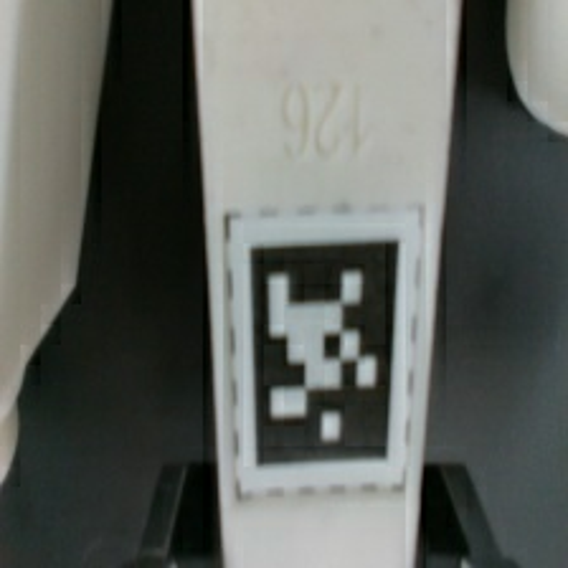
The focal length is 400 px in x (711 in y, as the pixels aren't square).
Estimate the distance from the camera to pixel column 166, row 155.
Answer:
0.081 m.
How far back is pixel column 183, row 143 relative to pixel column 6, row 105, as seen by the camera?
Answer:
0.033 m.
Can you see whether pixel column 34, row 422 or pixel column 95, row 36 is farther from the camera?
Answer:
Pixel column 34, row 422.
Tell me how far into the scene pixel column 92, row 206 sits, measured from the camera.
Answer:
0.082 m.
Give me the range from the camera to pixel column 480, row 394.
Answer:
0.095 m.
